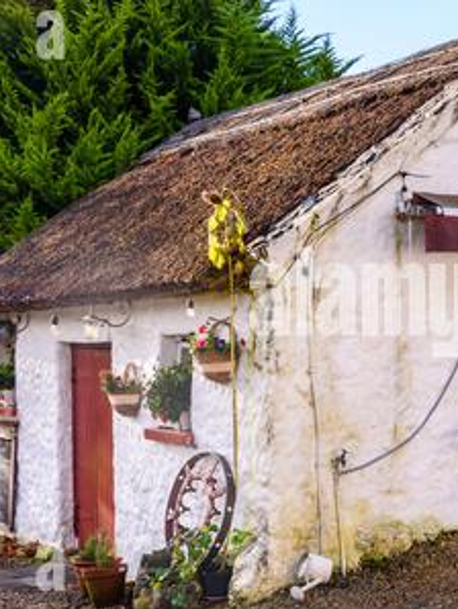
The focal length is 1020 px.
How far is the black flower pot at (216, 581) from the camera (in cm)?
736.3
